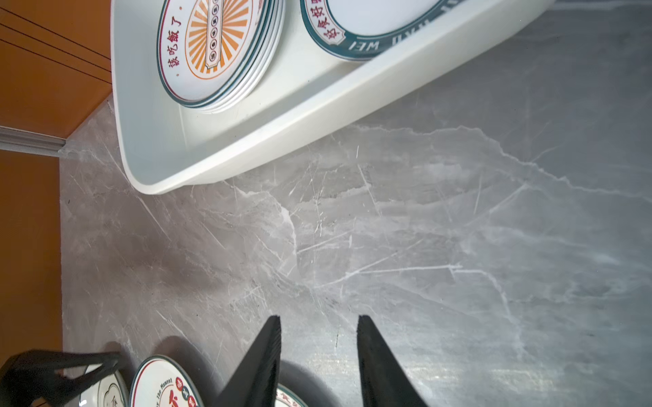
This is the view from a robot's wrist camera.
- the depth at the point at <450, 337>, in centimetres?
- 18.4 cm.
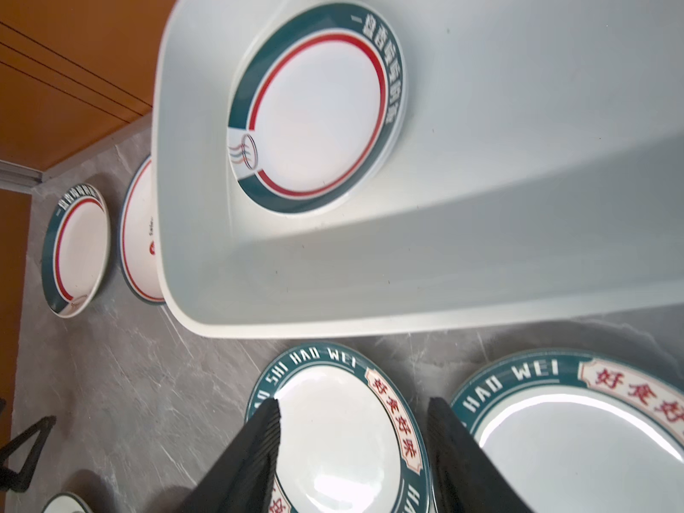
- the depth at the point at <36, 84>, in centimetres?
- 42.3 cm.
